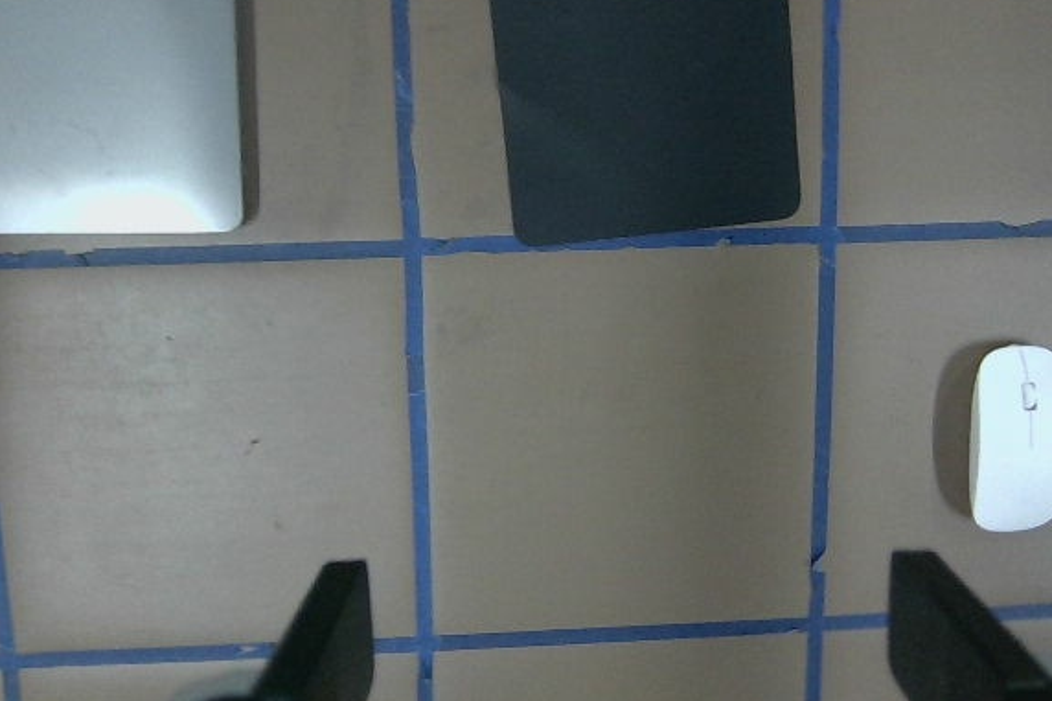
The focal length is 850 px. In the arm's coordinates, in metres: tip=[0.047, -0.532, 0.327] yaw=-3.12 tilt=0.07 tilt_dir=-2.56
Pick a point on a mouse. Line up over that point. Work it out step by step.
Mouse: pixel (1025, 405)
Spot straight below the gripper: (555, 331)
Error right in the image ≈ 0.267 m
Error up in the image ≈ -0.049 m
Image right, in the arm's axes = (cos(yaw), sin(yaw)) = (cos(-3.12), sin(-3.12)) = (-1.000, -0.022)
Image up, in the arm's axes = (-sin(yaw), cos(yaw)) = (0.022, -1.000)
Move = error right · image right + error up · image up = 0.267 · (-1.000, -0.022) + (-0.049) · (0.022, -1.000) = (-0.268, 0.043) m
New position = tip + move = (0.047, -0.532) + (-0.268, 0.043) = (-0.221, -0.489) m
Distance to move = √((-0.268)² + 0.043²) = 0.271 m
Lined up before the move (within 0.02 m)? 0.271 ≥ 0.02, so no
